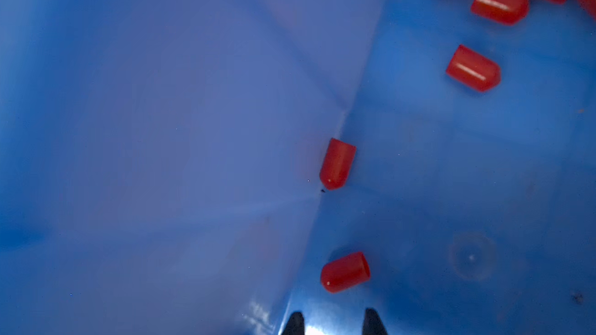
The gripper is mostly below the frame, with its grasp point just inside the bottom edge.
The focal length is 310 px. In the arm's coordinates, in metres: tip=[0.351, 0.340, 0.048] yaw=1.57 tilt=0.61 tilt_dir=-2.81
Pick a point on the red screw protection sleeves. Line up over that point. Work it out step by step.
Red screw protection sleeves: at (346, 272)
Where the gripper would land: (355, 294)
Error right in the image: about -0.002 m
Error up in the image: about 0.010 m
Image right, in the arm's axes = (cos(yaw), sin(yaw)) = (cos(1.57), sin(1.57)) = (0.001, 1.000)
Image up, in the arm's axes = (-sin(yaw), cos(yaw)) = (-1.000, 0.001)
Move = error right * image right + error up * image up = -0.002 * (0.001, 1.000) + 0.010 * (-1.000, 0.001) = (-0.010, -0.002) m
Goal = tip + move = (0.351, 0.340) + (-0.010, -0.002) = (0.341, 0.338) m
Distance to move = sqrt((-0.010)^2 + (-0.002)^2) = 0.010 m
Lined up before the move (within 0.02 m)? 0.010 < 0.02, so yes
